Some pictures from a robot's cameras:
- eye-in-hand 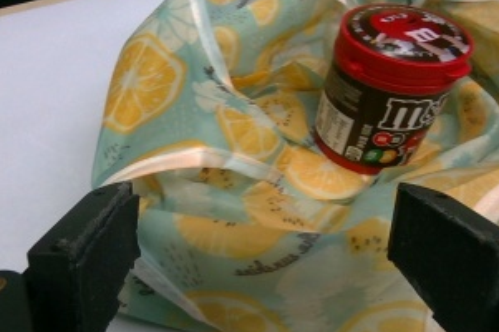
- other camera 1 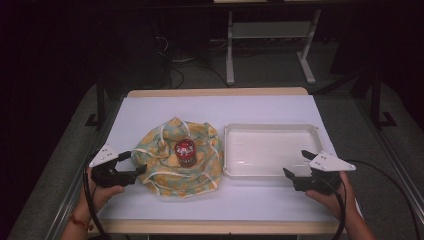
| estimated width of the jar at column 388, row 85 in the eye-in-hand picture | 5.9 cm |
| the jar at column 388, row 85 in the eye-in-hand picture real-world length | 9.0 cm |
